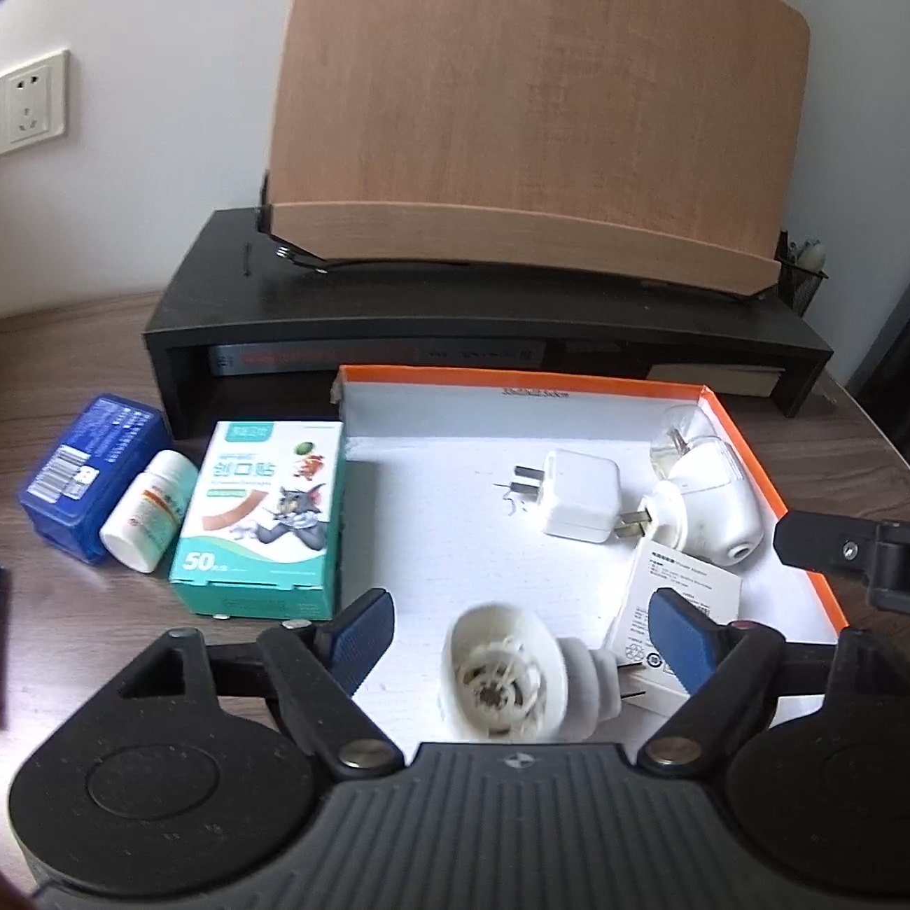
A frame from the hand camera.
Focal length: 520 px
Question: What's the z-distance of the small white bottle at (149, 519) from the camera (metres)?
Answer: Roughly 0.195 metres.

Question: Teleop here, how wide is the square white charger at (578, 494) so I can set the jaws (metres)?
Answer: Roughly 0.059 metres.

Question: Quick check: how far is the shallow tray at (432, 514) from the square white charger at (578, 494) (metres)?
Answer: Roughly 0.076 metres.

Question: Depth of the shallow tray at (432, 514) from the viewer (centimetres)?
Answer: Roughly 26.8 centimetres.

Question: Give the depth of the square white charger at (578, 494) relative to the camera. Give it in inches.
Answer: Roughly 10.3 inches.

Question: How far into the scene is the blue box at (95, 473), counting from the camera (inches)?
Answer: Roughly 7.8 inches.

